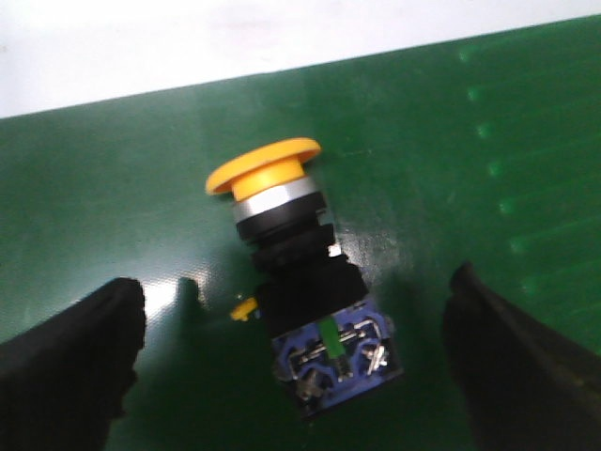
1. how far do the fingers have to go forward to get to the button near (299, 301)
In mm, please. Roughly is fine.
26
